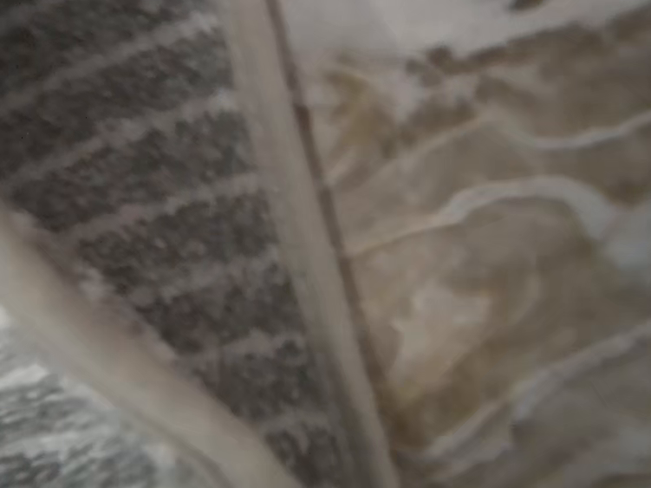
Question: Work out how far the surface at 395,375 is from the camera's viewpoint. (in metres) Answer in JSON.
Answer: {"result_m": 0.095}

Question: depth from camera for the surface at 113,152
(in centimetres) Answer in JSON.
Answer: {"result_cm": 9.1}

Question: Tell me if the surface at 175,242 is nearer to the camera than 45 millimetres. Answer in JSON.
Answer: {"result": false}

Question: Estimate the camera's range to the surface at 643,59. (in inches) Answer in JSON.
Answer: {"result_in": 3.6}

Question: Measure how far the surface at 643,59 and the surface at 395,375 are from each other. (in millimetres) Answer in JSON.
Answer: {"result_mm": 53}

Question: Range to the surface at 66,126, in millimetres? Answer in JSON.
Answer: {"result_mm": 90}

